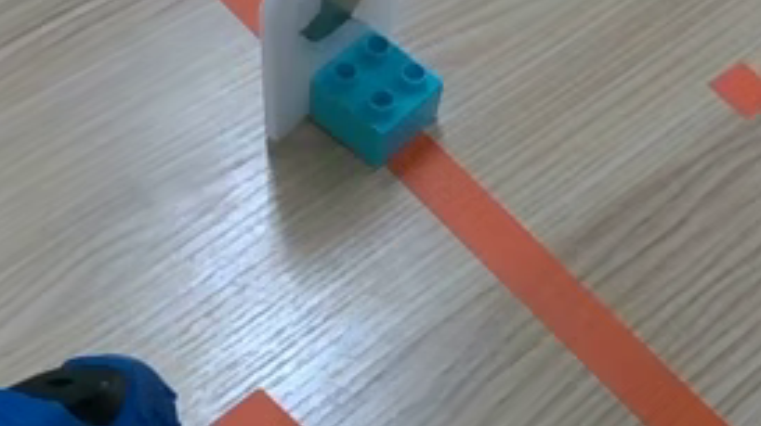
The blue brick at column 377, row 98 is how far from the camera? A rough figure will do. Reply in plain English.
Around 0.35 meters.

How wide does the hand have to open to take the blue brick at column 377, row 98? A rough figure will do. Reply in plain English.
I'd estimate 0.04 meters.

